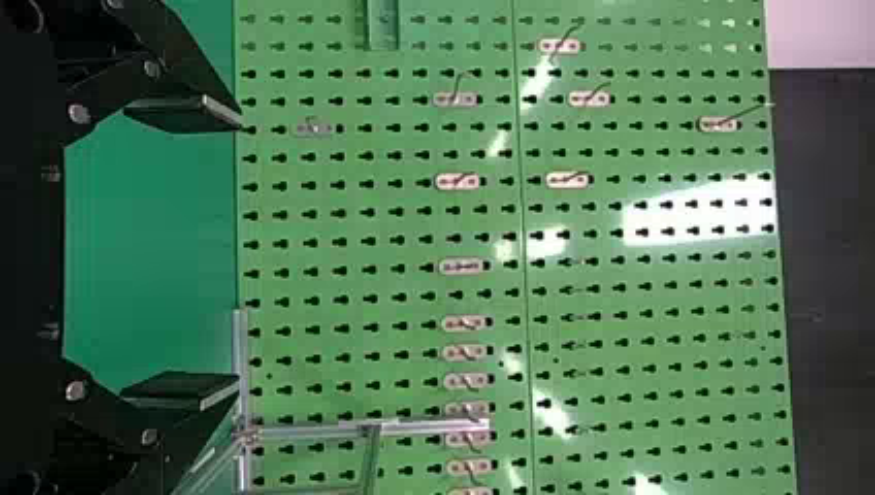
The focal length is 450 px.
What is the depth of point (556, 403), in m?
0.79
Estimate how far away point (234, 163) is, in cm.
75.6
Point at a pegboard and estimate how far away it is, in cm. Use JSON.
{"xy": [494, 178], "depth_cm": 79.6}
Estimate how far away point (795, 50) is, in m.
0.94
